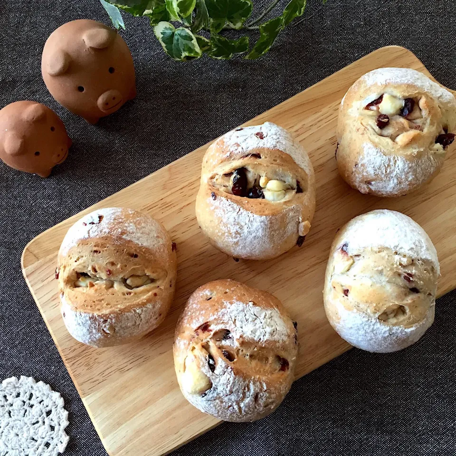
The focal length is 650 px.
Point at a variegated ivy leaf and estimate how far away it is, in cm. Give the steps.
Pixel: (177, 42)
Opposite edges: (155, 26), (200, 56)
Size in the image = √((200 - 155)² + (56 - 26)²) = 54 px
Physical size ≈ 3.1 cm
Distance = focal length · physical size / size in the image = 650 · 3.1 / 54 = 37.3 cm
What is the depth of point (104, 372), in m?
0.41
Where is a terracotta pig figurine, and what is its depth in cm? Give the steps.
Pixel: (89, 69)
Opposite edges: (60, 26), (115, 110)
Size in the image = √((115 - 60)² + (110 - 26)²) = 100 px
Physical size ≈ 6.4 cm
Distance = focal length · physical size / size in the image = 650 · 6.4 / 100 = 41.6 cm
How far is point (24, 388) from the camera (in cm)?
45.7
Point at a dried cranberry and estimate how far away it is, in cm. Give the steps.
Pixel: (239, 182)
Opposite edges: (239, 195), (240, 167)
Size in the image = √((240 - 239)² + (195 - 167)²) = 28 px
Physical size ≈ 1.6 cm
Distance = focal length · physical size / size in the image = 650 · 1.6 / 28 = 37.1 cm
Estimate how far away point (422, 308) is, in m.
0.37
